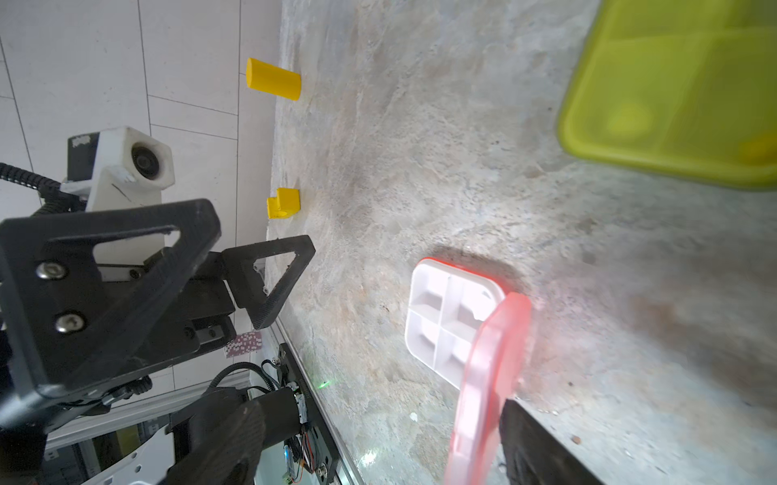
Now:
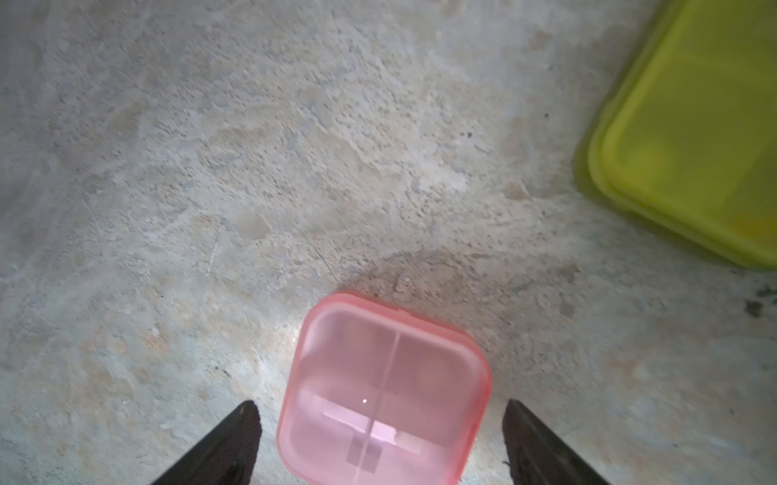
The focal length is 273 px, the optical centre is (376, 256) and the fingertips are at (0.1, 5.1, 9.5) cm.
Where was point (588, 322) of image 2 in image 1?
[611, 267]
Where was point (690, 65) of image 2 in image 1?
[623, 45]
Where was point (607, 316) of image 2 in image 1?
[631, 260]
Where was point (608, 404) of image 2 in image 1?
[645, 347]
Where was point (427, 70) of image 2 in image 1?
[468, 111]
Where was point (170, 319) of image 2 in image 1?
[366, 280]
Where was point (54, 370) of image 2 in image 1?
[332, 307]
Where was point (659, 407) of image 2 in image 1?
[713, 355]
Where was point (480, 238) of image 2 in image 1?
[512, 211]
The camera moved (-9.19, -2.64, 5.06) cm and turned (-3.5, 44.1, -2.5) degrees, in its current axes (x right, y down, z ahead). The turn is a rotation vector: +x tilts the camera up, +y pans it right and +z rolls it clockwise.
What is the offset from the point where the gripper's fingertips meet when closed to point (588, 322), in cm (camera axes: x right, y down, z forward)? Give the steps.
In image 1: (611, 267)
Lens distortion: small
Without the rotation = (611, 267) rotated by (3.5, -44.1, 2.5) degrees = (360, 253)
Parallax in x = 360 - 588 = -228 px
Pixels from centre = 360 - 376 = -16 px
Depth = (focal length × move right - pixels from centre × move ahead) / parallax = (273 × (-9.19) - (-16) × 5.06) / (-228) = (-2508.87 - (-80.96)) / (-228) = -2427.91 / (-228) = 10.6 cm
Right of the camera ≈ 8.2 cm
Down from the camera ≈ 2.4 cm
From the fingertips = (right, down, depth) - fingertips = (8.2, 2.4, 10.6) - (0.1, 5.1, 9.5) = (8.1, -2.7, 1.1) cm
Between the fingers? no
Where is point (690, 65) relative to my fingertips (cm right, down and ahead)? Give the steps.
In image 1: (623, 45)
Lens distortion: small
Without the rotation = (623, 45) rotated by (3.5, -44.1, 2.5) degrees = (377, 85)
Parallax in x = 377 - 690 = -313 px
Pixels from centre = 377 - 376 = 1 px
Depth = (focal length × move right - pixels from centre × move ahead) / parallax = (273 × (-9.19) - 1 × 5.06) / (-313) = (-2508.87 - 5.06) / (-313) = -2513.93 / (-313) = 8.0 cm
Right of the camera ≈ 9.2 cm
Down from the camera ≈ -5.3 cm
From the fingertips = (right, down, depth) - fingertips = (9.2, -5.3, 8.0) - (0.1, 5.1, 9.5) = (9.1, -10.4, -1.5) cm
Between the fingers? no
